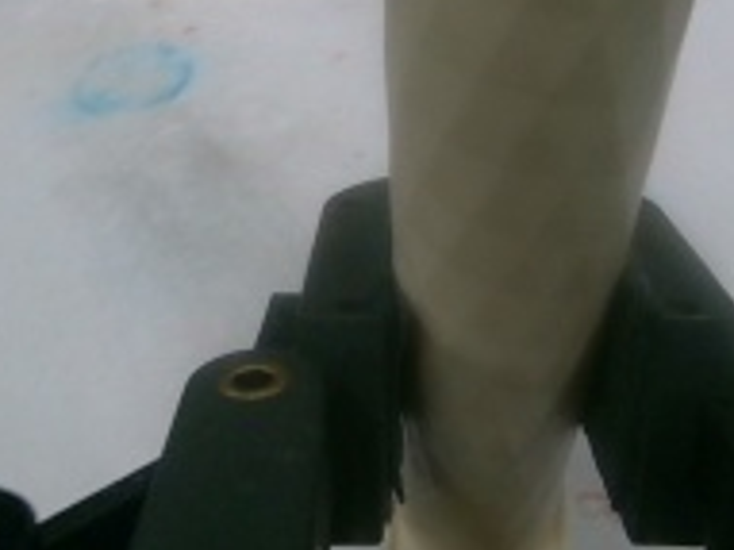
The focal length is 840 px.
- What's the camera's distance to the spot at pixel <501, 186>? Give it in cm. Digits only.
= 6.9
- Compare the spot at pixel <674, 336> with the spot at pixel <532, 528>: which one is closer to the camera?
= spot at pixel <674, 336>
- Give me the depth of the spot at pixel <413, 255>. Give it in cm. Digits only.
= 8.1
- How long would a straight line from the spot at pixel <501, 186> to the spot at pixel <532, 528> be? Give it in cm. Digits only.
= 5.8
- hey which is further back, the spot at pixel <78, 544> or the spot at pixel <263, 278>
= spot at pixel <263, 278>
- What's the camera's distance to the spot at pixel <370, 263>? Give it in cm. Digits only.
= 8.7
- distance from the spot at pixel <413, 255> to the spot at pixel <674, 336>? Give it in cm. Digits only.
= 2.5
